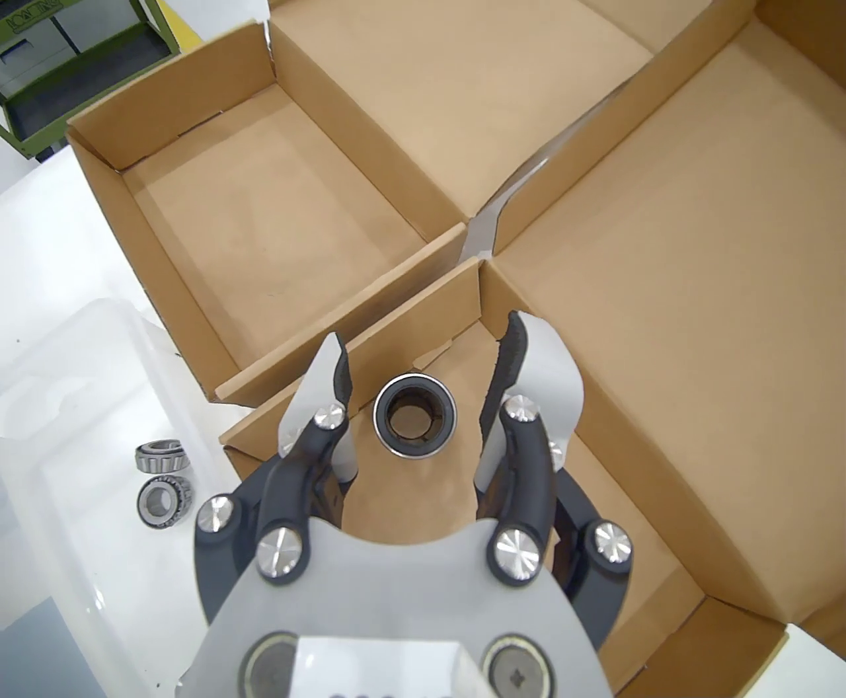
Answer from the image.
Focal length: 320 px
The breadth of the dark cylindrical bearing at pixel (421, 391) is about 5.0 cm.
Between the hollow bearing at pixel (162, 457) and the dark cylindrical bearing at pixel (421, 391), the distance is 18.7 cm.
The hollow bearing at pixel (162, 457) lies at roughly 21.2 cm from the camera.
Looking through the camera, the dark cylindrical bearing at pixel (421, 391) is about 20.1 cm away.
